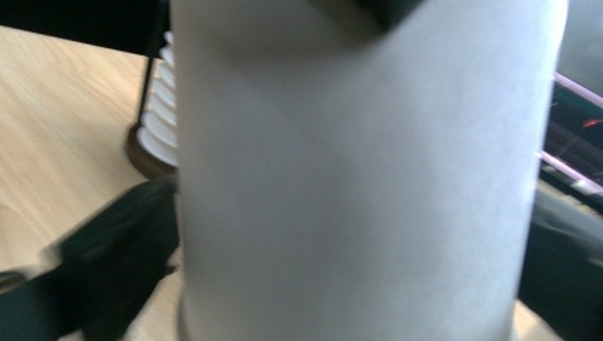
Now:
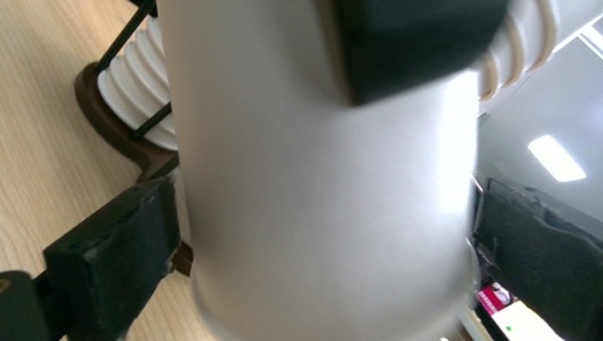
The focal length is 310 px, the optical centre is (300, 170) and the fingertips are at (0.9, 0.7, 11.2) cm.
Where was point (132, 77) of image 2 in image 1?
[161, 121]
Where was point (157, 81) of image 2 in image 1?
[173, 112]
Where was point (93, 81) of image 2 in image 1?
[136, 139]
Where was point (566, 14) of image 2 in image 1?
out of view
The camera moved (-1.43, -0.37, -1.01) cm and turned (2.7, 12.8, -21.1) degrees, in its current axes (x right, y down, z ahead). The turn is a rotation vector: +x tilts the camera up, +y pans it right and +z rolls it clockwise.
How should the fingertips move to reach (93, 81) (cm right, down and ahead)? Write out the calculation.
Match in image 1: (136, 139)
Lens distortion: small
With the camera's turn undone = (136, 139) rotated by (-2.7, -12.8, 21.1) degrees = (62, 71)
Parallax in x = 62 - 93 = -31 px
Pixels from centre = 62 - 300 = -238 px
Depth = (focal length * move right - pixels from centre * move ahead) / parallax = (310 * (-1.43) - (-238) * (-1.01)) / (-31) = (-443.3 - 240.38) / (-31) = -683.68 / (-31) = 22.1 cm
Right of the camera ≈ -15.0 cm
Down from the camera ≈ -6.4 cm
From the fingertips = (right, down, depth) - fingertips = (-15.0, -6.4, 22.1) - (0.9, 0.7, 11.2) = (-15.9, -7.1, 10.9) cm
Between the fingers? no
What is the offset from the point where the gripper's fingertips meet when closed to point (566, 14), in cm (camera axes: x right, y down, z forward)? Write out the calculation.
Match in image 1: out of view, so can't triangulate
Depth by eye ≈ 16.5 cm
Right of the camera = (x - centre x) * depth / focal length = (566 - 300) * 16.5 / 310 = 14.2 cm
Down from the camera = (y - centre y) * depth / focal length = (14 - 170) * 16.5 / 310 = -8.3 cm
From the fingertips = (right, down, depth) - fingertips = (14.2, -8.3, 16.5) - (0.9, 0.7, 11.2) = (13.3, -9.0, 5.3) cm
Between the fingers? no
